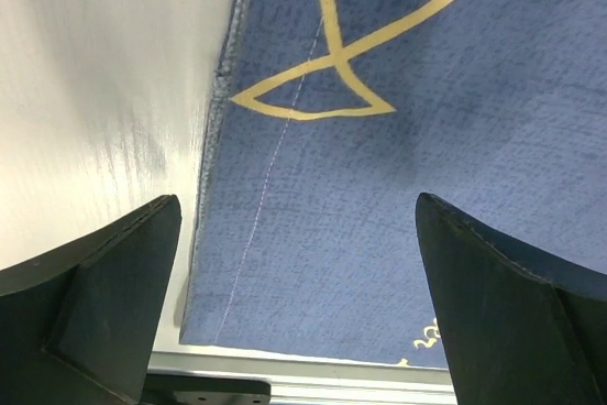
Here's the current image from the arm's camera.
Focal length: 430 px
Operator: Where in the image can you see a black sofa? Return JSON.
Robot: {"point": null}
